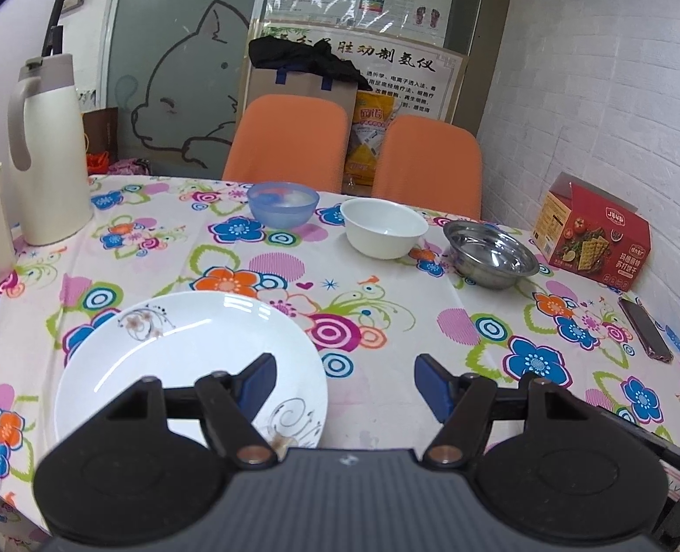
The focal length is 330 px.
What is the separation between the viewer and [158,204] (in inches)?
17.34

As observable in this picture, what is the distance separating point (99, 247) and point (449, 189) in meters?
0.942

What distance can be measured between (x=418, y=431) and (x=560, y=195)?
20.52 inches

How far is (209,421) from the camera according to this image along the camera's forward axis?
0.070m

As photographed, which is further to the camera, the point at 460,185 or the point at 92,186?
the point at 460,185

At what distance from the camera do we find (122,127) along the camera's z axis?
126.8 centimetres

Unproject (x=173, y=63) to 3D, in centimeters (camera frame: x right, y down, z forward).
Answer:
(-78.6, -99.0, 112.9)

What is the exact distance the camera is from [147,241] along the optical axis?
1.149 feet

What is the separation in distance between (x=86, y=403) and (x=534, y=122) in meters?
1.217

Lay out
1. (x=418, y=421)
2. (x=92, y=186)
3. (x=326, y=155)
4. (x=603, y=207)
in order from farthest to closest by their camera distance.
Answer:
(x=326, y=155), (x=92, y=186), (x=603, y=207), (x=418, y=421)

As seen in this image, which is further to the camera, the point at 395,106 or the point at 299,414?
the point at 395,106

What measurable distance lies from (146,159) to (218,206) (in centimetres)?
133.3

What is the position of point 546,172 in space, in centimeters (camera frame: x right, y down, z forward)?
(61.5, -31.5, 79.7)

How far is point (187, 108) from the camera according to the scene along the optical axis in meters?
1.265

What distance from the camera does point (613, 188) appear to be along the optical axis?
20.92 inches

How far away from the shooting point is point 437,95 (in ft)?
3.967

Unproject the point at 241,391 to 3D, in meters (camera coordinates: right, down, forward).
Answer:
(-0.033, 0.038, 0.099)

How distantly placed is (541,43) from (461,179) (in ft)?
2.044

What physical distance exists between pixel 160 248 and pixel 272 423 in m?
0.269

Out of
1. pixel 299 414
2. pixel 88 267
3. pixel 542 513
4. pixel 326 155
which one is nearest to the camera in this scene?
pixel 542 513

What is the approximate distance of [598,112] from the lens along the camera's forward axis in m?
0.548

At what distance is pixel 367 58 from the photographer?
1.130m
